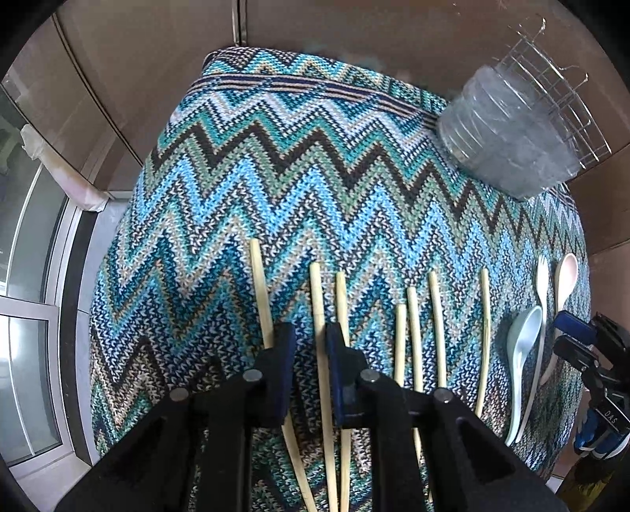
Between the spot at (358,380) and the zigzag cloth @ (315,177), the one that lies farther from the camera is the zigzag cloth @ (315,177).
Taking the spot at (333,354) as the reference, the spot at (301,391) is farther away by 2.8 cm.
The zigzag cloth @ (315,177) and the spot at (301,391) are 12.8 cm apart.
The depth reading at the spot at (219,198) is 13.5 cm.
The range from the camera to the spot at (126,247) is 12.0 cm.
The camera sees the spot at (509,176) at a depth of 15.1 cm.
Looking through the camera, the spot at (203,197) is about 13.4 cm away.
